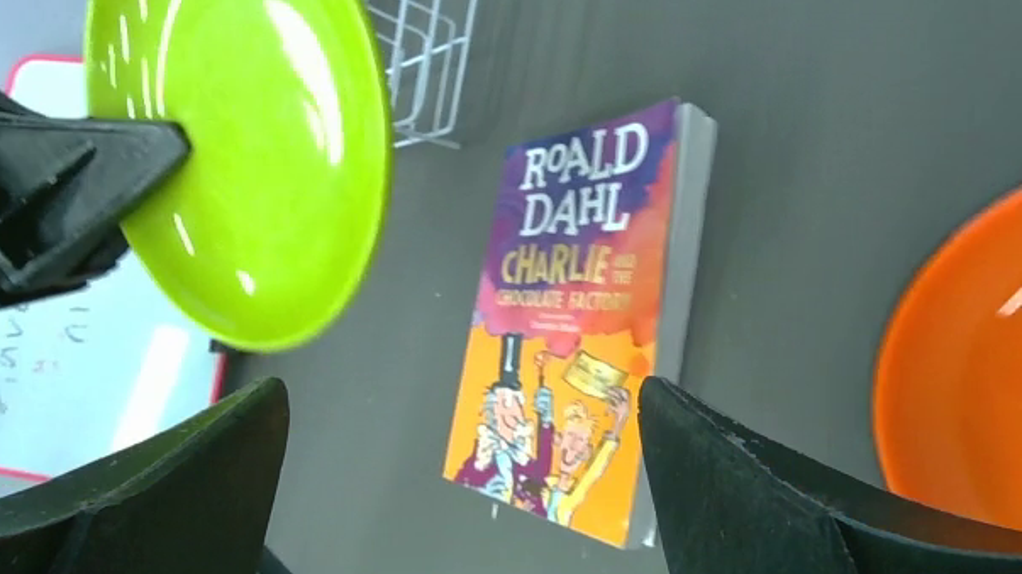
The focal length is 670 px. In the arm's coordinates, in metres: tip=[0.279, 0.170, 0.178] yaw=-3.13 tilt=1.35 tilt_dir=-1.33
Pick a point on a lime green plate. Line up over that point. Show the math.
Lime green plate: pixel (261, 92)
Spot straight below the gripper: (774, 462)
Offset right in the picture ≈ -0.074 m
Offset up in the picture ≈ 0.111 m
Picture right, in the arm's axes = (cos(yaw), sin(yaw)) = (cos(-3.13), sin(-3.13)) = (-1.000, -0.012)
Picture up, in the arm's axes = (-sin(yaw), cos(yaw)) = (0.012, -1.000)
Move = offset right × picture right + offset up × picture up = -0.074 × (-1.000, -0.012) + 0.111 × (0.012, -1.000) = (0.075, -0.110) m
Target = tip + move = (0.279, 0.170) + (0.075, -0.110) = (0.354, 0.060) m
Length of the move = √(0.075² + (-0.110)²) = 0.133 m
Lined up before moving (within 0.02 m)? 0.133 ≥ 0.02, so no
